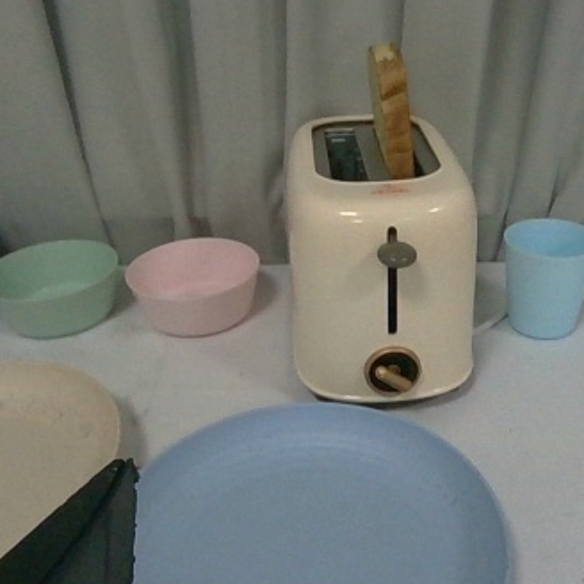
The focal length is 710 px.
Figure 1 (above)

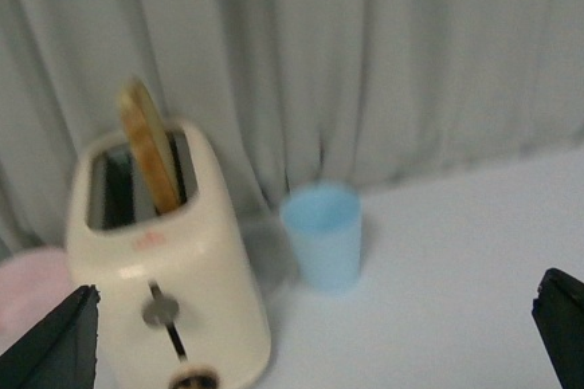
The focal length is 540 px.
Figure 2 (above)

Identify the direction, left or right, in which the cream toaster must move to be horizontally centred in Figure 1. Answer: Left
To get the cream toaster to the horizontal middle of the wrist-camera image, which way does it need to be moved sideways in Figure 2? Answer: Right
